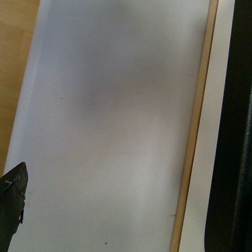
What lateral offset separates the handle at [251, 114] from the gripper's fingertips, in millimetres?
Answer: right by 49 millimetres
